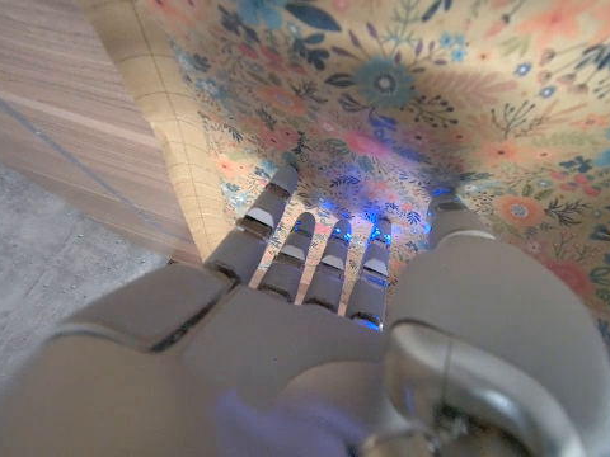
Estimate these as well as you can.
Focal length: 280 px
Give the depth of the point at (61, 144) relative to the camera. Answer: Around 31.1 centimetres.
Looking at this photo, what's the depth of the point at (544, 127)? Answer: Approximately 7.8 centimetres.
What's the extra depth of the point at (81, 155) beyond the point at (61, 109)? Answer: Close to 7.4 centimetres.
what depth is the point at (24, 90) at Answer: It's 23.8 centimetres away.
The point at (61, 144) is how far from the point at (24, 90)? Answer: Straight line: 8.1 centimetres.
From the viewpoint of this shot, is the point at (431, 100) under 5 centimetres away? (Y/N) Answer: N
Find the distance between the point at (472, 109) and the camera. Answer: 8.5 centimetres or so.
